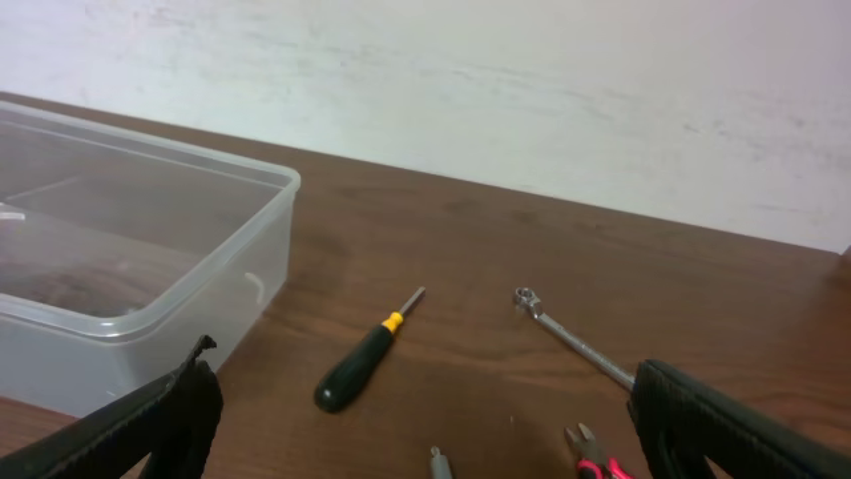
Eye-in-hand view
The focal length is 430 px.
Operator: If the photo were read like a map with north at the top, which of the wrench at (x=527, y=300) or the screwdriver at (x=343, y=381) would be further south?
Robot: the screwdriver
Operator: If a flashlight at the wrench at (x=527, y=300) were aimed straight at the screwdriver at (x=343, y=381), which way across the photo would its beam point, right or left?
Robot: left
Operator: Poking the box at (x=146, y=218) so it moves away from the image's vertical centre line: left or right side?
Robot: right
Operator: Which direction, right or left, do you sweep the screwdriver at (x=343, y=381) to get it closer to the gripper, as the camera sees it?
Robot: right
